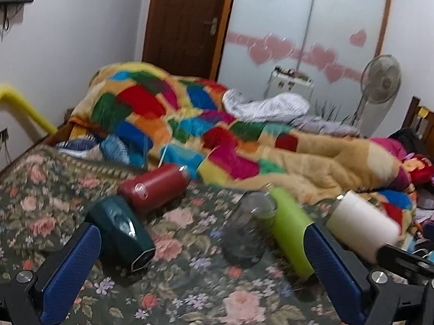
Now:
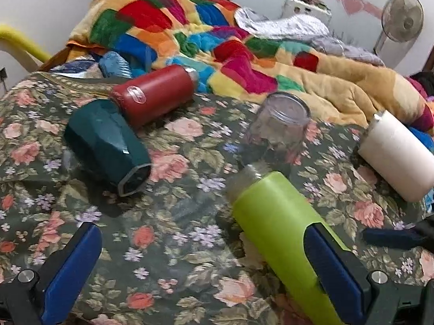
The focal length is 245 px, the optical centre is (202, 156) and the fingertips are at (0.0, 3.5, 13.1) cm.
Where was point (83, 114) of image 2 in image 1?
[101, 207]
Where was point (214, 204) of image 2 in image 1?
[203, 277]
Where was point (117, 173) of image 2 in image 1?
[130, 256]
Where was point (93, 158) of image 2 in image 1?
[111, 243]
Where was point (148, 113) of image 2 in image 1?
[150, 206]
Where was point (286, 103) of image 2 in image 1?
[258, 201]
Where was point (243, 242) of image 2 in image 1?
[226, 305]
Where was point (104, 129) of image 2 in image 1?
[119, 221]
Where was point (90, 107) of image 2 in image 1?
[107, 202]
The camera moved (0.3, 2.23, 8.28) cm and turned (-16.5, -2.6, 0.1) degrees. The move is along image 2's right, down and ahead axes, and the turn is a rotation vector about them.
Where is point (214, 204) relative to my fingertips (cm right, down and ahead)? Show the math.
In image 1: (203, 277)
Lens distortion: too large to triangulate
Estimated depth ≈ 25.3 cm
Right of the camera = (x − centre x) × depth / focal length = (214 − 202) × 25.3 / 245 = 1.2 cm
Down from the camera = (y − centre y) × depth / focal length = (204 − 156) × 25.3 / 245 = 5.0 cm
From the fingertips = (right, down, depth) − fingertips = (1.2, 5.0, 25.3) − (0.0, 3.5, 13.1) = (1.2, 1.5, 12.2) cm
Would closing now pinch that exact spot? no
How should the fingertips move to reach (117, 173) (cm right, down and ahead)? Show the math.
In image 1: (130, 256)
Lens distortion: too large to triangulate
Estimated depth ≈ 21.1 cm
Right of the camera ≈ -7.7 cm
Down from the camera ≈ 1.6 cm
From the fingertips = (right, down, depth) − fingertips = (-7.7, 1.6, 21.1) − (0.0, 3.5, 13.1) = (-7.7, -1.9, 8.0) cm
Would closing now pinch that exact spot? no
